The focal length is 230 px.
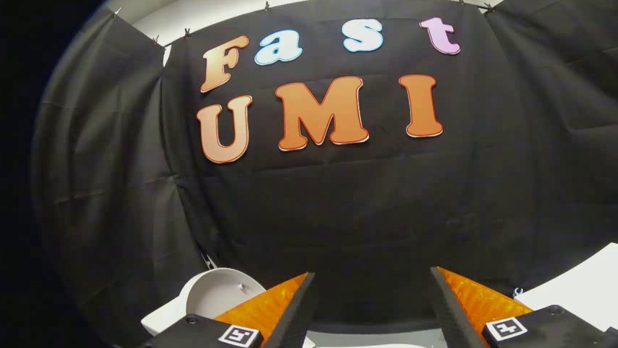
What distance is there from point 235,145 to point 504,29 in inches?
65.32

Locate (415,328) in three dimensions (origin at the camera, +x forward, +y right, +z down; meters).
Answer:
(1.091, 0.611, 1.201)

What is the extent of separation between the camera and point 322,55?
974 millimetres

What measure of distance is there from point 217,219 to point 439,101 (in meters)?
1.31

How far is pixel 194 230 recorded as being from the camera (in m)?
1.13

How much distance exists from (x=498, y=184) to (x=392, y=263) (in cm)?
67.9

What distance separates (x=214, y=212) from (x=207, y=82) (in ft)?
2.67

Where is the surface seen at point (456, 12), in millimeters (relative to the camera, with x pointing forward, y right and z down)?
(806, 745, -1110)

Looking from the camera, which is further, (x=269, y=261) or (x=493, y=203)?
(x=269, y=261)

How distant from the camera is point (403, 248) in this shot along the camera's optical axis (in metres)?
0.96

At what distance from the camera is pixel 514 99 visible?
75.3cm

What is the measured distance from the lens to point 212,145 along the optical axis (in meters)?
1.12

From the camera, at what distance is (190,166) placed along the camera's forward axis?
1.19 metres

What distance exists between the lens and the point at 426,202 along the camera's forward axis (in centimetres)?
90.5

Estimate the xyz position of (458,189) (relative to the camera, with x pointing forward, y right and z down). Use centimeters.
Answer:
(86.3, 64.7, 8.1)

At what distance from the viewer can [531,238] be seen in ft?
2.41

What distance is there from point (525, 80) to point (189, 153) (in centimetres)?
186.7

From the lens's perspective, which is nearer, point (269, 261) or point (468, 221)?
point (468, 221)

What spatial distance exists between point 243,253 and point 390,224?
815mm

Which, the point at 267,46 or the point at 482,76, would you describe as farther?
the point at 267,46

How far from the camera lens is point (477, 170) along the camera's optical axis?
83.3 cm
